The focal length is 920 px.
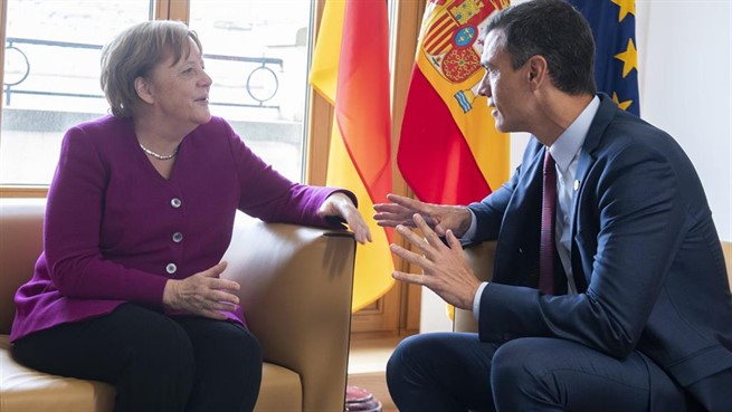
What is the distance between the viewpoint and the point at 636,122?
6.15 feet

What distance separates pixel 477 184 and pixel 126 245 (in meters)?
1.30

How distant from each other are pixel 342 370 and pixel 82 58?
169 centimetres

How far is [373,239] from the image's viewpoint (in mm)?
3020

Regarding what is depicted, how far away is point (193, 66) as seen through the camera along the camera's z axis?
2.20 meters

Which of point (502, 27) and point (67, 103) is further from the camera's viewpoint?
point (67, 103)

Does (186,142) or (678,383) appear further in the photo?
(186,142)

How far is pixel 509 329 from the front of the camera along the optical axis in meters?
1.83

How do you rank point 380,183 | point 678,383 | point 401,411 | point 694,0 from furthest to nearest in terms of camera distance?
point 694,0 > point 380,183 > point 401,411 > point 678,383

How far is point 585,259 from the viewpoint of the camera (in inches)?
72.9

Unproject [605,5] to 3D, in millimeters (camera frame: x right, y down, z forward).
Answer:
(782, -657, 3014)

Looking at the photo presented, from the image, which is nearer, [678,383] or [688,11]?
[678,383]

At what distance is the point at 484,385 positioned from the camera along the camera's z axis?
201 cm

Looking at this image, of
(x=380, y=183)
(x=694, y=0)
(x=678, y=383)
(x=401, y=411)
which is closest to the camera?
(x=678, y=383)

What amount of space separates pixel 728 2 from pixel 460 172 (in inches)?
51.7

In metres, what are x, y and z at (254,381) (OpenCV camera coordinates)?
(-0.24, 0.38, 1.98)

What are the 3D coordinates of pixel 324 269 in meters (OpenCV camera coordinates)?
(-0.10, 0.15, 2.15)

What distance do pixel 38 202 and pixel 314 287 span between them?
766 mm

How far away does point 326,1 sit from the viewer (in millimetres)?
3057

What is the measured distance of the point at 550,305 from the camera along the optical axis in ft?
5.87

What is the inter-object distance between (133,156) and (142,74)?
200mm

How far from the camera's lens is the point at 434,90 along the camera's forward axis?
9.61 feet

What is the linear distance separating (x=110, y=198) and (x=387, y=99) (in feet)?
3.76
